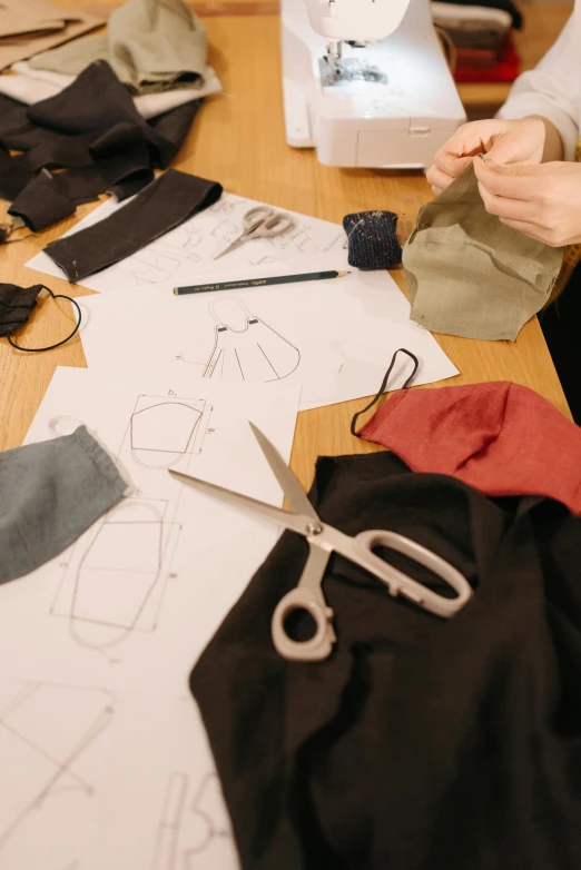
The real-world length of the white paper at [276, 338] comes to approximately 0.280 metres.
The breadth of the grey fabric piece at [474, 268] is about 0.117 metres.
